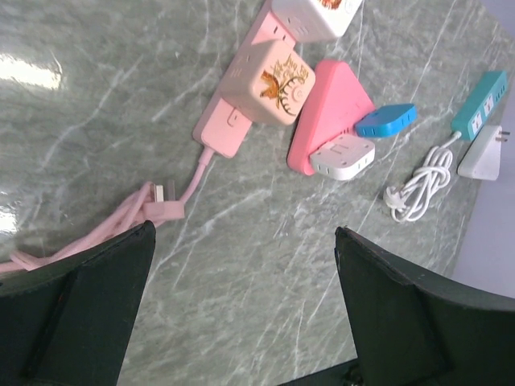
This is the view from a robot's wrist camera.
How far apart are the jaw tips and the blue plug at (x=390, y=120)? Answer in a sentence. Distance from the claw tips to the blue plug at (x=390, y=120) is estimated at 28.8 centimetres.
Report fingertip-to-white plug at (x=342, y=158) range. Answer in a sentence. Distance from the claw tips to the white plug at (x=342, y=158) is estimated at 22.7 centimetres.
What is the forward (approach-axis) distance from the jaw tips to the pink block at (x=339, y=102)? Answer in a sentence. The approach-axis offset between the TCP and the pink block at (x=339, y=102) is 23.8 centimetres.
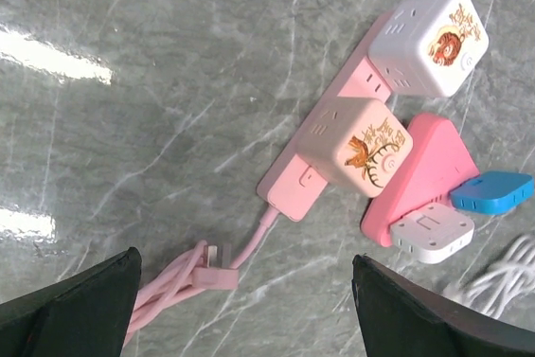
How far apart are the jaw tips and the pink block at (x=438, y=163)? Answer in a sentence. Distance from the claw tips to the pink block at (x=438, y=163) is estimated at 28.3 centimetres.
Report fingertip-to-blue plug at (x=495, y=191) range. Answer in a sentence. Distance from the claw tips to the blue plug at (x=495, y=191) is estimated at 30.9 centimetres.
What is the forward (approach-axis) distance from the jaw tips to the white plug at (x=435, y=231)? Answer in a sentence. The approach-axis offset between the TCP and the white plug at (x=435, y=231) is 12.5 centimetres.
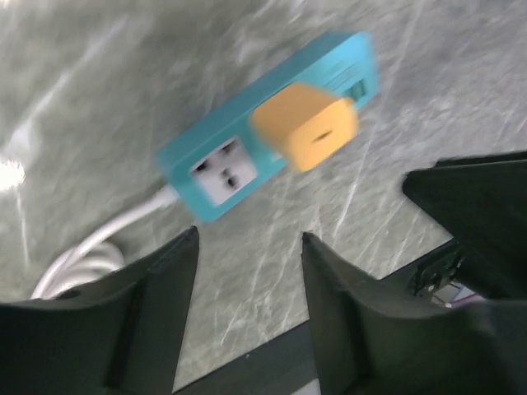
How far apart are the jaw tips and the blue power strip? Answer in a sentence. Distance from the claw tips to the blue power strip is estimated at 6.3 centimetres.
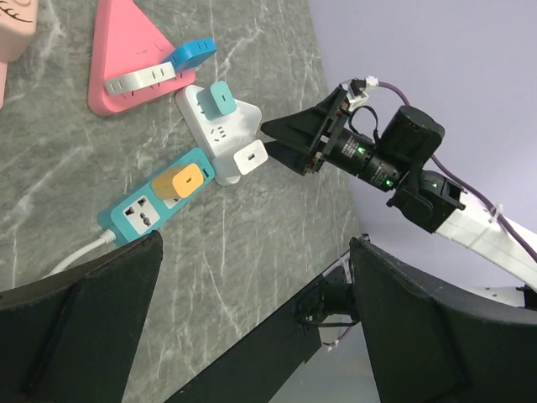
How far apart are the jaw tips and the white socket block at (x=226, y=138)? Answer in a sentence. Distance from the claw tips to the white socket block at (x=226, y=138) is estimated at 35.3 centimetres.
